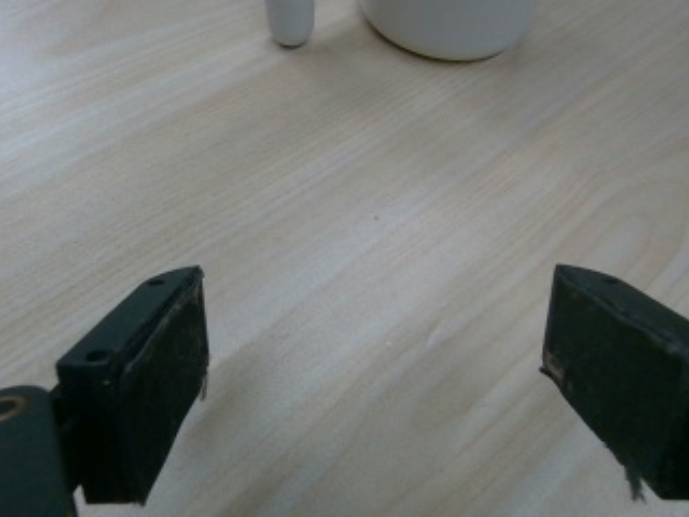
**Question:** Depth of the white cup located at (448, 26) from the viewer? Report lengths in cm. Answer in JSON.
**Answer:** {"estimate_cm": 16.6}

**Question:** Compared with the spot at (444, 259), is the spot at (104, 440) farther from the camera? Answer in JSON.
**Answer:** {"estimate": false}

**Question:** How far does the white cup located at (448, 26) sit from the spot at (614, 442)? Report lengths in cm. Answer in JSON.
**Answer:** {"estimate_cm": 14.4}

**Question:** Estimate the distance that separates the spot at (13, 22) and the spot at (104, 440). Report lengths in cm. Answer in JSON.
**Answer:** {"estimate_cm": 18.3}

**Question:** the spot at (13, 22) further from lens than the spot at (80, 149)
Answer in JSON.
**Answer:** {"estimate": true}

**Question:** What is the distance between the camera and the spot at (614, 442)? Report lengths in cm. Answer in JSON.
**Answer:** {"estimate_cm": 7.8}

